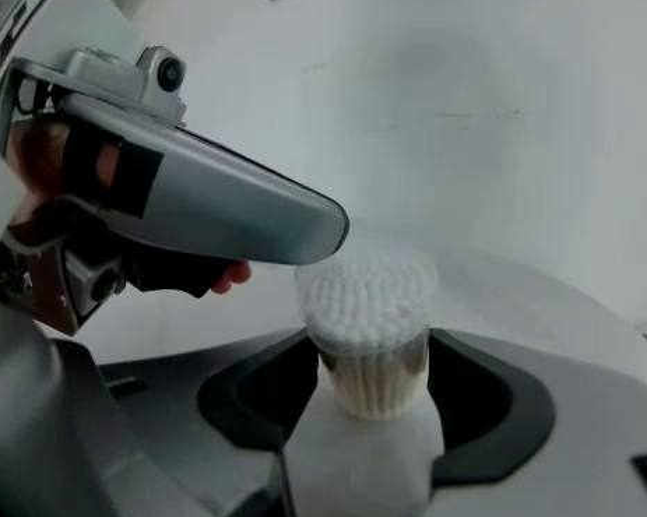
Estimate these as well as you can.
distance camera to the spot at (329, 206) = 7.7cm
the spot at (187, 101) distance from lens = 58.2cm
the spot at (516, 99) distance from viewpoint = 17.6cm
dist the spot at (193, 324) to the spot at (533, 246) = 53.8cm
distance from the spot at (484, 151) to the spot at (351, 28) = 33.3cm
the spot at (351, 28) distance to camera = 24.7cm
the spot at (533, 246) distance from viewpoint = 26.4cm
